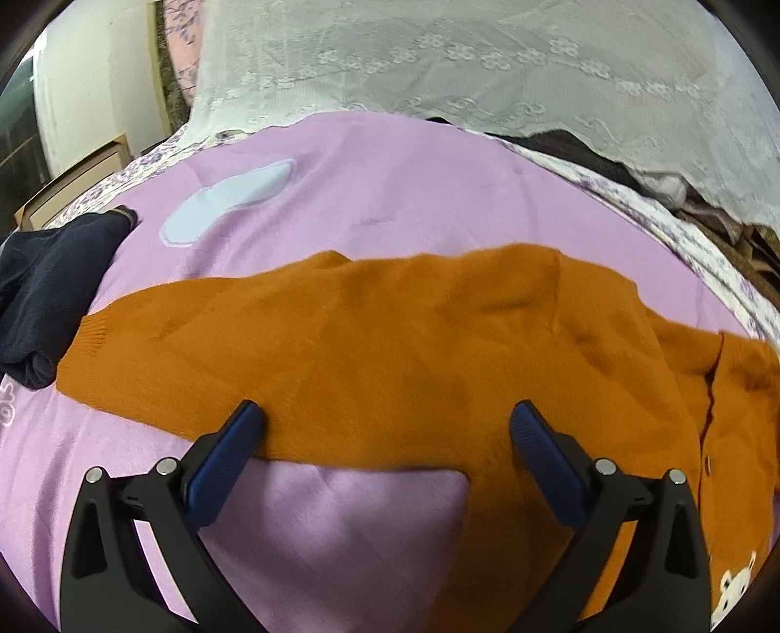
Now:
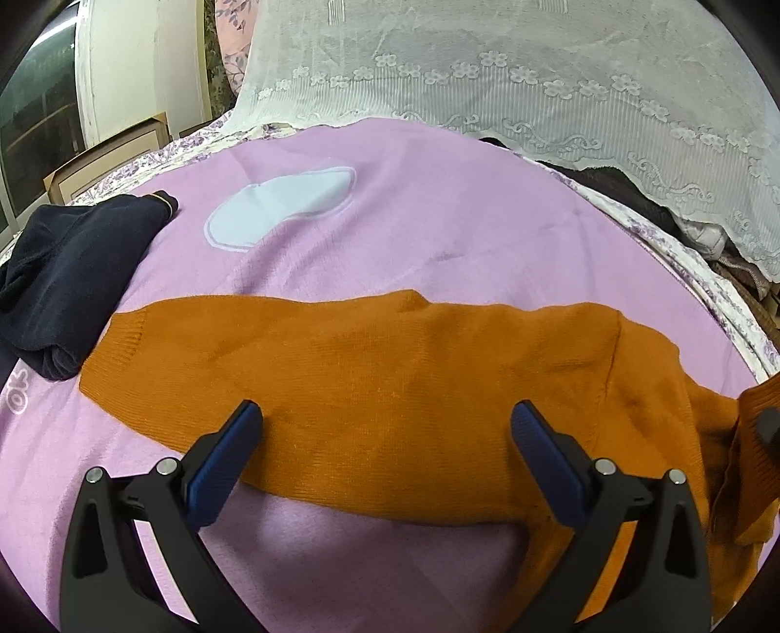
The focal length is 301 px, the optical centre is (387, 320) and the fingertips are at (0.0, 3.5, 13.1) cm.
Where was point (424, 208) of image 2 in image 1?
[357, 184]
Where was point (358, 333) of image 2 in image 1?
[278, 293]
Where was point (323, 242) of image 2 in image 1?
[261, 226]
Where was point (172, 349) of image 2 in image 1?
[130, 336]
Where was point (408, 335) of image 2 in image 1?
[323, 287]
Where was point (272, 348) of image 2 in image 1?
[210, 319]
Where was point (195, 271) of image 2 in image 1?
[149, 268]
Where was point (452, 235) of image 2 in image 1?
[382, 203]
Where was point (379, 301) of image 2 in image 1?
[300, 264]
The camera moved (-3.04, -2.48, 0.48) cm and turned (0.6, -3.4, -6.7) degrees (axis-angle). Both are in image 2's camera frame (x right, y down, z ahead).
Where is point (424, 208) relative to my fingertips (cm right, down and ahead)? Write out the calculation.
Same point in image 1: (357, 184)
Lens distortion: too large to triangulate
Depth by eye ~ 25.9 cm
Right of the camera ~ 3.4 cm
Down from the camera ~ -10.2 cm
Offset = (right, down, depth) - fingertips = (3.4, -10.2, 25.9) - (0.0, 3.5, 13.1) = (3.4, -13.7, 12.8) cm
Is that point where the fingertips would close? no
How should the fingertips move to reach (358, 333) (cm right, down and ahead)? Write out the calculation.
Same point in image 1: (278, 293)
Lens distortion: too large to triangulate
Depth by eye ~ 14.6 cm
Right of the camera = (x - centre x) * depth / focal length = (358 - 387) * 14.6 / 301 = -1.4 cm
Down from the camera = (y - centre y) * depth / focal length = (333 - 320) * 14.6 / 301 = 0.6 cm
Offset = (right, down, depth) - fingertips = (-1.4, 0.6, 14.6) - (0.0, 3.5, 13.1) = (-1.4, -2.9, 1.5) cm
Is that point where the fingertips would close? no
